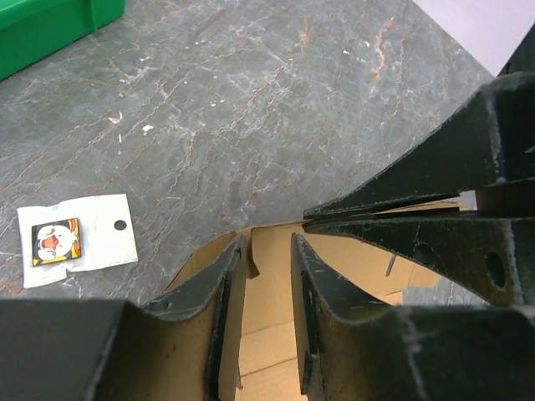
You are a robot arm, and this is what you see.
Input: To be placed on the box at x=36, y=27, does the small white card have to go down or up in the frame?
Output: up
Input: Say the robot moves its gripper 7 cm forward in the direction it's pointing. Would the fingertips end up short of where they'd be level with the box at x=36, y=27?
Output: yes
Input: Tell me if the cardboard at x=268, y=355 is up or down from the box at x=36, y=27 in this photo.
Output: down
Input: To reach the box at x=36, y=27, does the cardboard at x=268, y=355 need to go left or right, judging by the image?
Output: left
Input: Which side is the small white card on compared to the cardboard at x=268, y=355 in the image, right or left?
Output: left
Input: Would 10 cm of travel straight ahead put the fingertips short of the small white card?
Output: no
